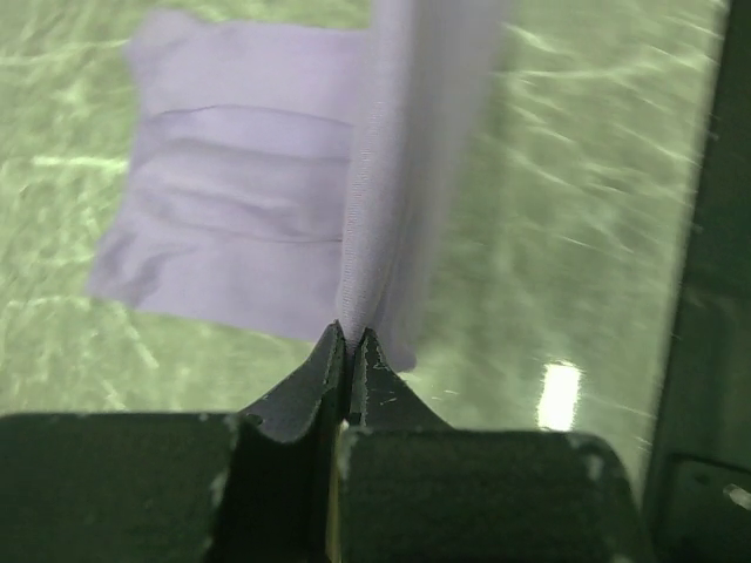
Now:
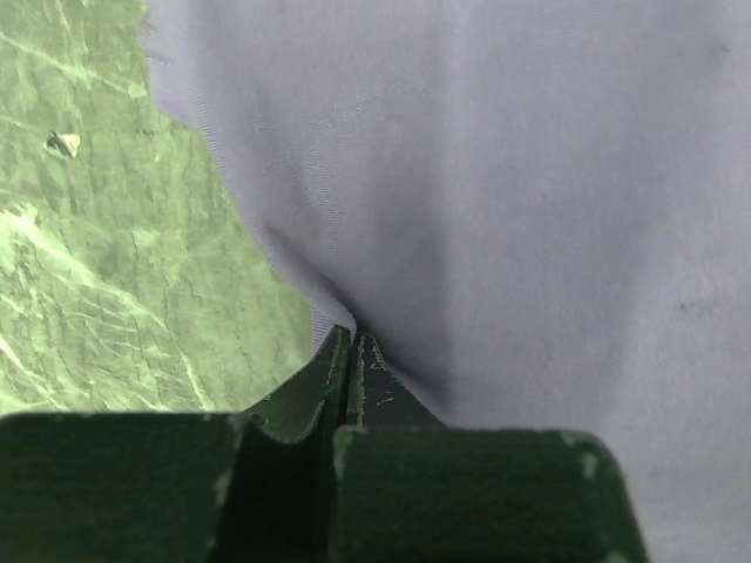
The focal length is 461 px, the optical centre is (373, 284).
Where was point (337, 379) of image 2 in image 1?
on the gripper
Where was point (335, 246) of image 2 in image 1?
[259, 186]
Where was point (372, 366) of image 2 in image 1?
on the gripper
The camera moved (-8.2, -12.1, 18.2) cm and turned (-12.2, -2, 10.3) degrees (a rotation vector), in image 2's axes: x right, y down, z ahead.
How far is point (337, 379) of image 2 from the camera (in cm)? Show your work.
Same point in image 1: it moves with the camera, so can't triangulate
Depth ≈ 10.0 cm
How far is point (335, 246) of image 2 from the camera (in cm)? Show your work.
Same point in image 1: (259, 186)
Lens distortion: small
Corrected for the turn = (259, 186) rotated by (12.2, 2, -10.3) degrees = (243, 101)
Disparity in y = 101 − 246 = -145 px
Pixels from centre = 101 − 284 = -183 px
Depth = (focal length × move down − pixels from centre × move ahead) / disparity = (461 × (-12.1) − (-183) × 18.2) / (-145) = (-5578.1 − (-3330.6)) / (-145) = -2247.5 / (-145) = 15.5 cm
